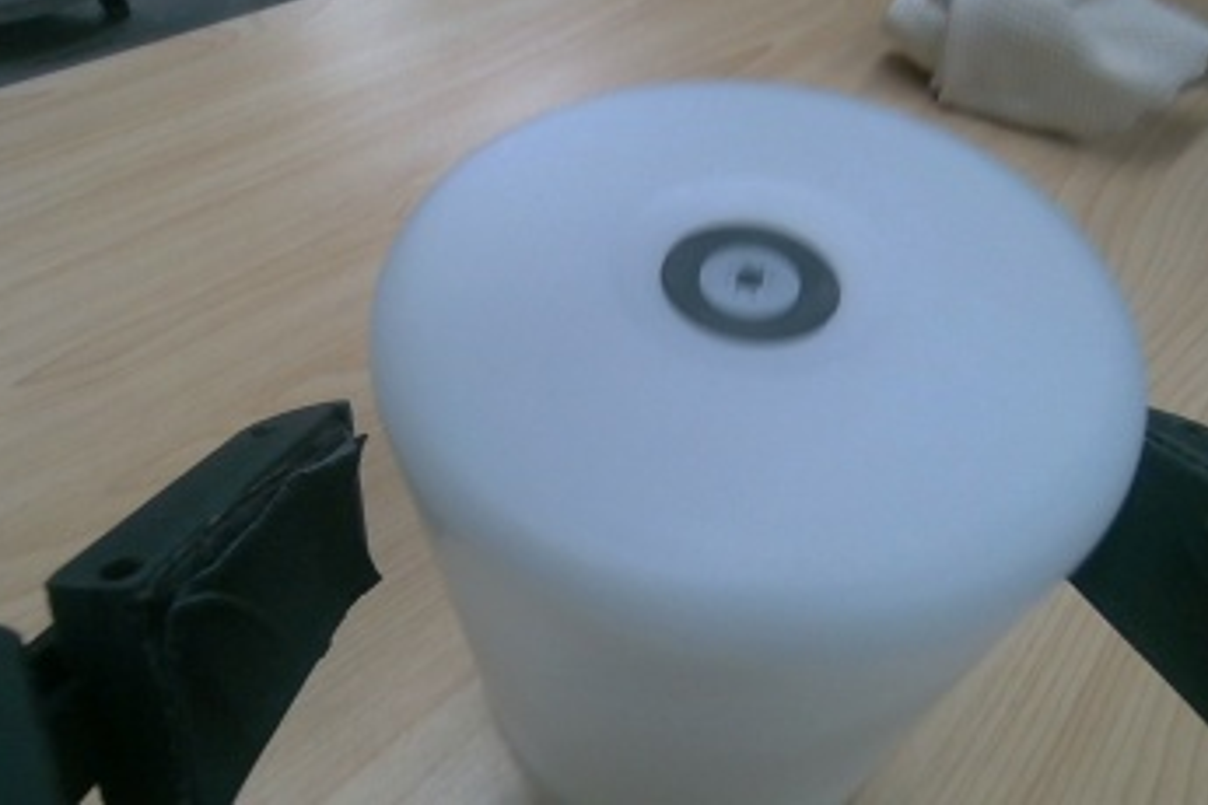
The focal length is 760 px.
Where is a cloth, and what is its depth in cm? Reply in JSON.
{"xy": [1059, 61], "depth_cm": 29.5}
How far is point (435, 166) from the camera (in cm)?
29.1
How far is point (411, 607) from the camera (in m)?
0.18
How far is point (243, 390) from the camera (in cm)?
21.9
